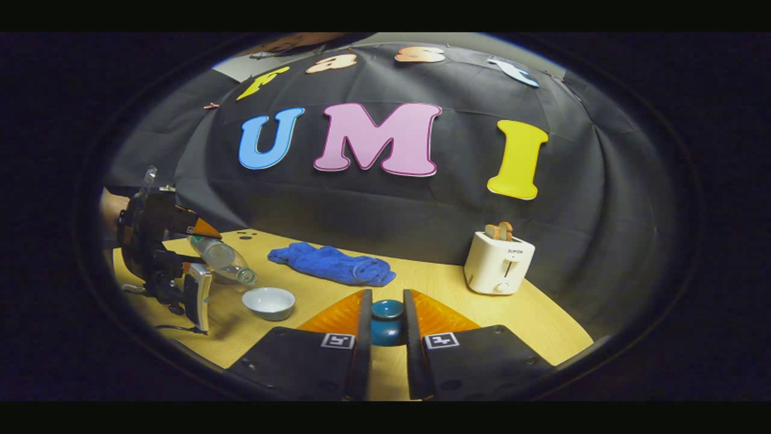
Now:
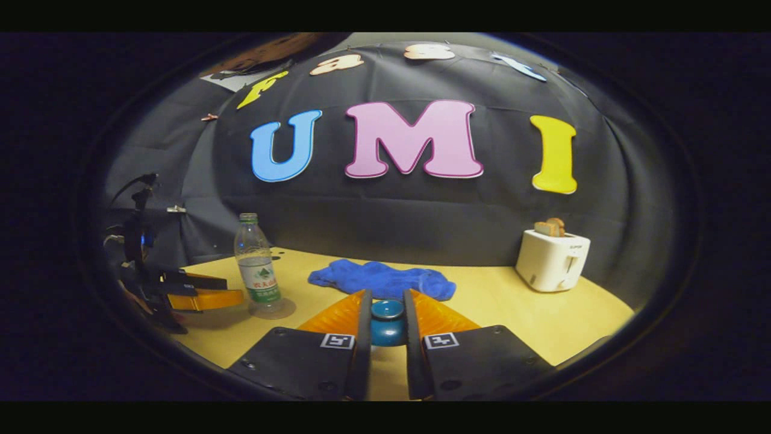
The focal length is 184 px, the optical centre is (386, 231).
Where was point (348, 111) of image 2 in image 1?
[326, 110]
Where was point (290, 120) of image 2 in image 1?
[277, 115]
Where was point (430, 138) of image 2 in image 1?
[391, 139]
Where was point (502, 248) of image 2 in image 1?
[452, 246]
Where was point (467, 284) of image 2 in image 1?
[407, 275]
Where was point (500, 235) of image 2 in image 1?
[450, 234]
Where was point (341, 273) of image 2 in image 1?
[295, 252]
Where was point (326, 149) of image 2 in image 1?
[302, 143]
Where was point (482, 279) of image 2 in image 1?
[425, 273]
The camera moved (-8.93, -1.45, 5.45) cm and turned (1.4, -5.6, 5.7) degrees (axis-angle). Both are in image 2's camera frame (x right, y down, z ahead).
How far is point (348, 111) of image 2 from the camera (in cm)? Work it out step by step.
Same point in image 1: (326, 110)
Lens distortion: too large to triangulate
Depth ≈ 43.2 cm
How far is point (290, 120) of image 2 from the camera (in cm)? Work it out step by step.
Same point in image 1: (277, 115)
Lens distortion: too large to triangulate
Depth ≈ 46.9 cm
